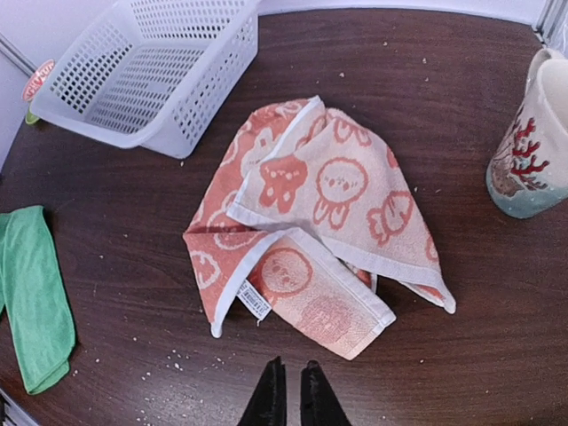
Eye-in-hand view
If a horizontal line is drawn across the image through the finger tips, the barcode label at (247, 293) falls above it.
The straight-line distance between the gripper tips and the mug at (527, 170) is 22.1 cm.
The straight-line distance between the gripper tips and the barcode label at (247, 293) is 15.6 cm.
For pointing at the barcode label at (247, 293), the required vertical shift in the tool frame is down.
